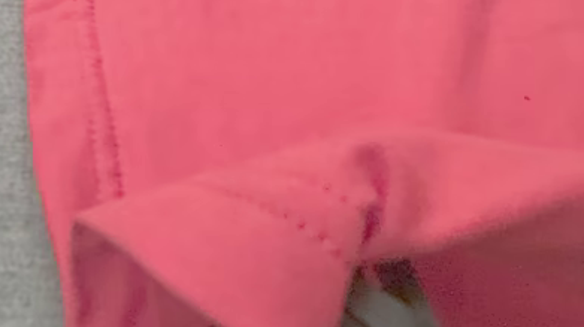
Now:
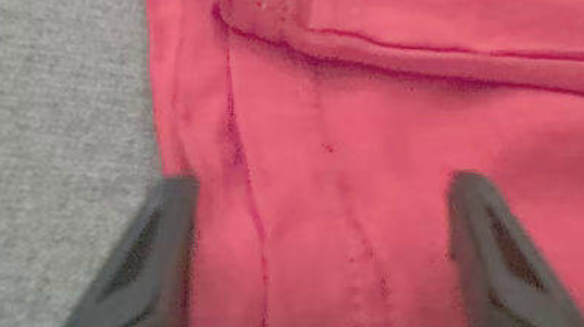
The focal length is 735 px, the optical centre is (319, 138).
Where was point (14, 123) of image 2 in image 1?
out of view
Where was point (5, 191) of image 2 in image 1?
out of view
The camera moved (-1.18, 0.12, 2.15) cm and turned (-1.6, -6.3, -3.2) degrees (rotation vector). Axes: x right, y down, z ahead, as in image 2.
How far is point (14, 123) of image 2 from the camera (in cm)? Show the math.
Match in image 1: out of view, so can't triangulate
Depth ~ 12.6 cm
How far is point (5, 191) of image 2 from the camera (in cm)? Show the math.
Match in image 1: out of view, so can't triangulate
Depth ~ 11.6 cm
